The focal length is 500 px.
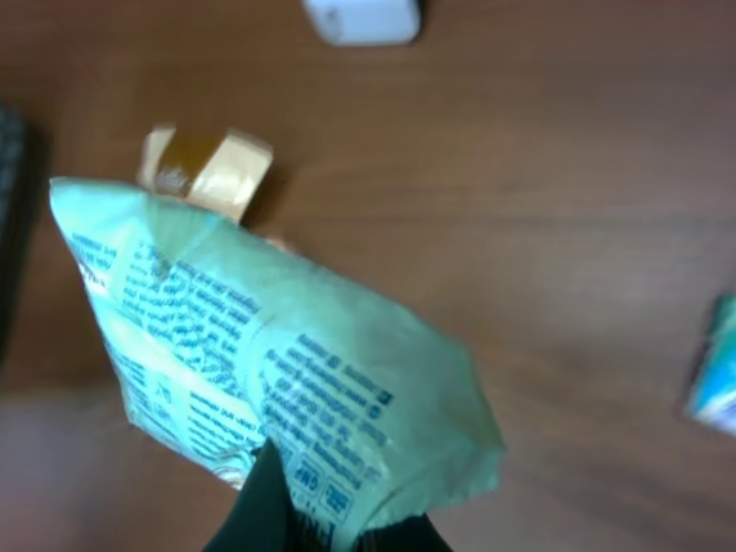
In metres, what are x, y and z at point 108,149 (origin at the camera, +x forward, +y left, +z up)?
(0.544, 0.293, 0.143)

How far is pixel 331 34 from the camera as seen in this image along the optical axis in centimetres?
43.0

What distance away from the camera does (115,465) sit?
475 millimetres

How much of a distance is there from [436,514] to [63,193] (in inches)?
12.99

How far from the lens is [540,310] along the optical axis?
0.35 m

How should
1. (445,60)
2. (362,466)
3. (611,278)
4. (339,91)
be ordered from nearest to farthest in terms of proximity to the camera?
(362,466)
(611,278)
(445,60)
(339,91)

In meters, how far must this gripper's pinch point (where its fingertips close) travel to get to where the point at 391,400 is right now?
0.03

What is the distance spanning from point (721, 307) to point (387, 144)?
0.838 ft

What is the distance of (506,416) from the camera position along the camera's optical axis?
344 mm

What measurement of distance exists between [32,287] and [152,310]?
586mm

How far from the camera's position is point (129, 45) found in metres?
0.56

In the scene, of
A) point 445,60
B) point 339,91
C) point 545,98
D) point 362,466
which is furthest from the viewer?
point 339,91

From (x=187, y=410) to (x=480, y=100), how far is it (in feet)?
1.15

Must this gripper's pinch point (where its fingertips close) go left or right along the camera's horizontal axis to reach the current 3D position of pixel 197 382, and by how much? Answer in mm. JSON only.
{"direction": "left", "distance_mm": 28}

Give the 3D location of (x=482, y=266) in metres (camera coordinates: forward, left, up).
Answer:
(0.366, -0.083, 0.007)

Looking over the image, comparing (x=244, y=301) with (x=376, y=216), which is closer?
(x=244, y=301)

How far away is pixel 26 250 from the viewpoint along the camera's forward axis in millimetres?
574

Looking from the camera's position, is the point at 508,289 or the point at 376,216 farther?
the point at 376,216

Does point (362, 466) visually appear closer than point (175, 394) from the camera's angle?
Yes

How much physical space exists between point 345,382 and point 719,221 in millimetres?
330

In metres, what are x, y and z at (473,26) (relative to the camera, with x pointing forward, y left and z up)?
(0.396, -0.083, 0.198)

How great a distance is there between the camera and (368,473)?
67 millimetres

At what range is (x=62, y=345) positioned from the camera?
20.83 inches

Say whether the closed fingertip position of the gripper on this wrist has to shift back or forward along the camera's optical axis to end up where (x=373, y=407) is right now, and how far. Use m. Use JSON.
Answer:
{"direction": "back", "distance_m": 0.023}

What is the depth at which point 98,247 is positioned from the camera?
0.10 meters

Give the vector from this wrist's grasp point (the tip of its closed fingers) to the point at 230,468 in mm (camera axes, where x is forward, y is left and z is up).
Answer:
(4, 23, -4)
